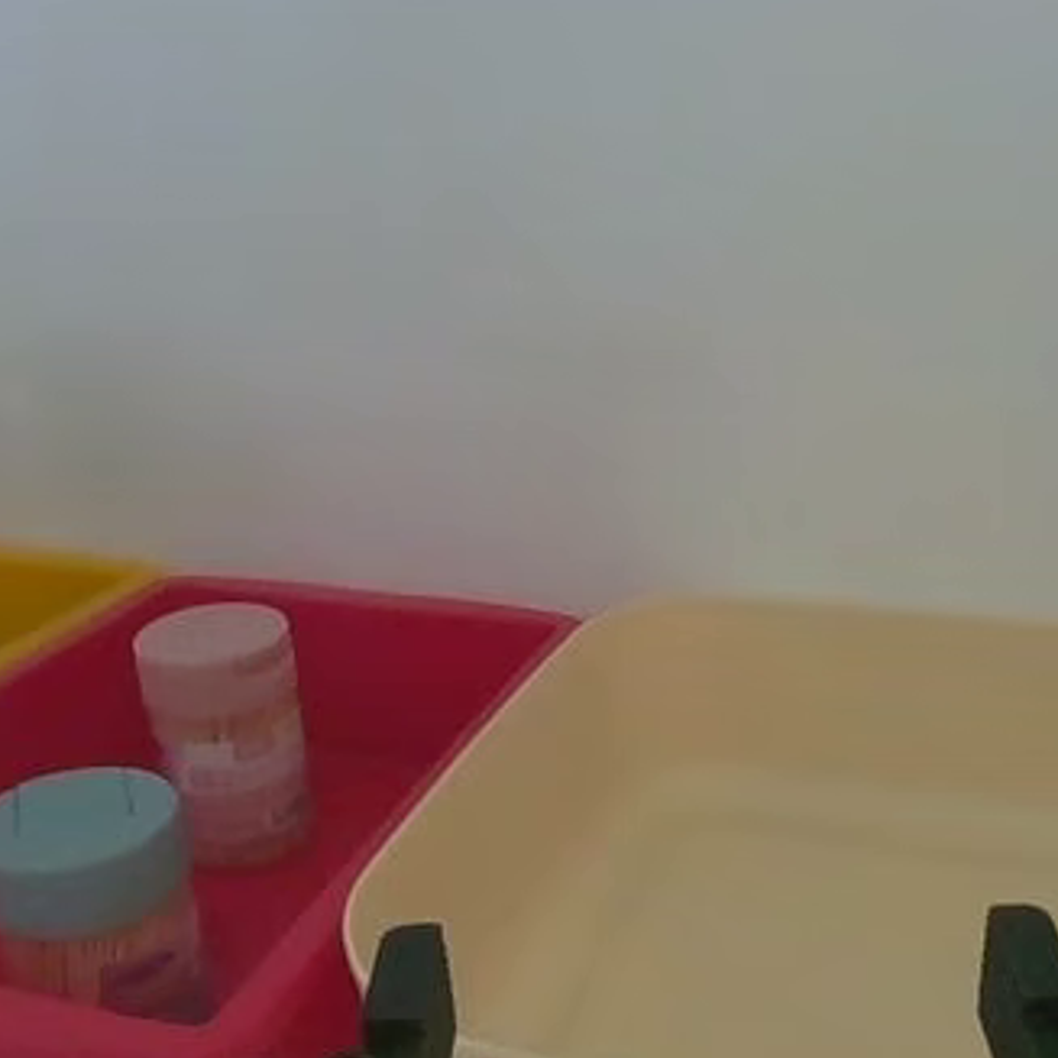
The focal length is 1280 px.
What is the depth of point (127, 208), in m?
0.467
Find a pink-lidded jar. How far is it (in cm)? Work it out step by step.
Pixel: (218, 674)
Edge pixels: (208, 608), (244, 861)
Apparent size = sqrt((244 - 208)**2 + (861 - 608)**2) = 256 px
Real size ~ 8.6 cm
Distance = focal length * real size / apparent size = 1280 * 8.6 / 256 = 43.0 cm
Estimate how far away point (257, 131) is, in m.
0.443
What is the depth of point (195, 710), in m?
0.405
